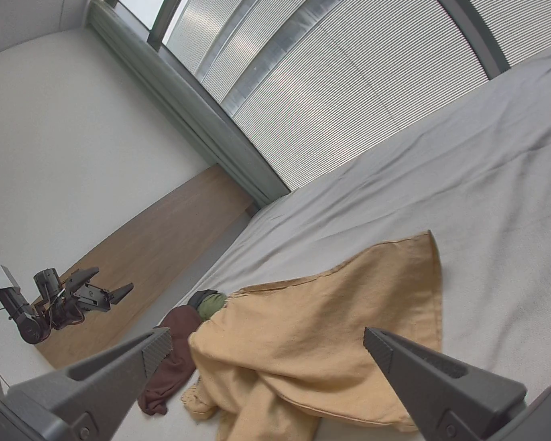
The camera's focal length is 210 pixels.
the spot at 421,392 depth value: 4.5 cm
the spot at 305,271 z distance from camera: 43.9 cm
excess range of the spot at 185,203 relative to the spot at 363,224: 75.3 cm
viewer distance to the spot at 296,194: 117.0 cm
